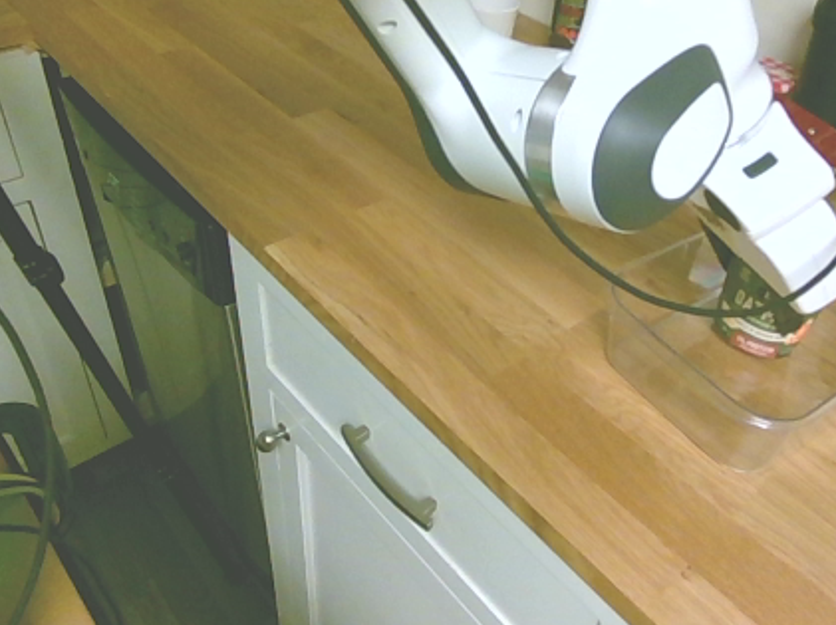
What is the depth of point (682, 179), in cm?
41.0
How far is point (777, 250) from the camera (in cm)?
47.2
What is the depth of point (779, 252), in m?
0.472
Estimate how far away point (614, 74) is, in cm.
39.4
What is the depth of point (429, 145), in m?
0.481
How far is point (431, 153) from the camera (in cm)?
48.4
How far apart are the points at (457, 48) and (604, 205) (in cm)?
12.9
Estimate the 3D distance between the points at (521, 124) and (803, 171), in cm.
17.5
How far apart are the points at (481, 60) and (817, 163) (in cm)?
20.9
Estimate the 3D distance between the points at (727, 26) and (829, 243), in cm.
15.0
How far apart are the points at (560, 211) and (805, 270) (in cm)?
16.5
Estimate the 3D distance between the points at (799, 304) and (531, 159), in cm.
20.9
